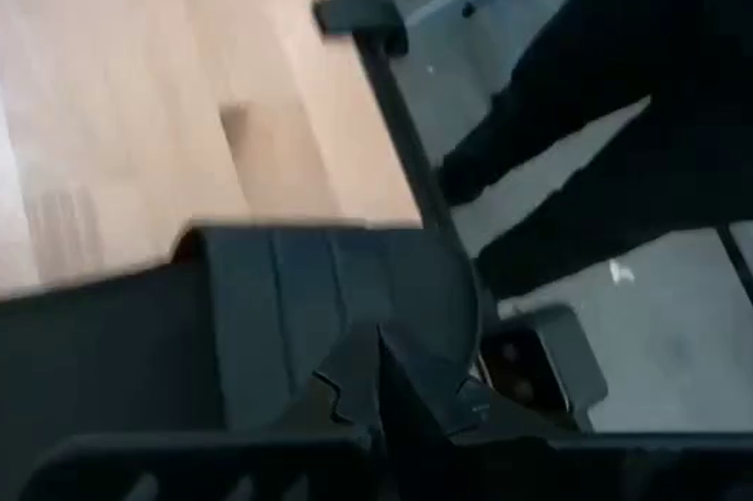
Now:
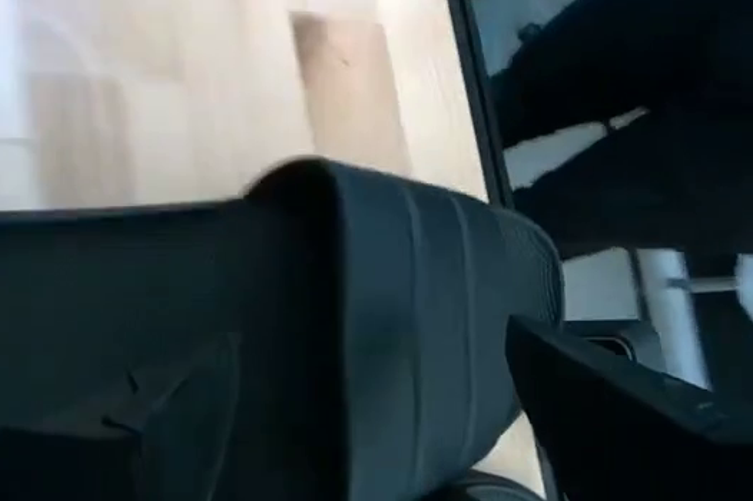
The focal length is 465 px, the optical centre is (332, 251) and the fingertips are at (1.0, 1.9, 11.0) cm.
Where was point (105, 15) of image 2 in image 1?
[76, 143]
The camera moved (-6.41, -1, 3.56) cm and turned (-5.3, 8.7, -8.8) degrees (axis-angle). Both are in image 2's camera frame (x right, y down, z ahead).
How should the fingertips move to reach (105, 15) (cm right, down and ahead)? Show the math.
Same point in image 1: (76, 143)
Lens distortion: small
Without the rotation = (76, 143) rotated by (5.3, -8.7, 8.8) degrees = (-9, 33)
Parallax in x = -9 - 105 = -114 px
Pixels from centre = -9 - 332 = -341 px
Depth = (focal length · move right - pixels from centre · move ahead) / parallax = (465 · (-6.41) - (-341) · 3.56) / (-114) = (-2980.65 - (-1213.96)) / (-114) = -1766.69 / (-114) = 15.5 cm
Right of the camera ≈ -7.7 cm
Down from the camera ≈ -8.0 cm
Offset = (right, down, depth) - fingertips = (-7.7, -8.0, 15.5) - (1.0, 1.9, 11.0) = (-8.7, -9.9, 4.5) cm
If I closed now, would that point be between the fingertips? no
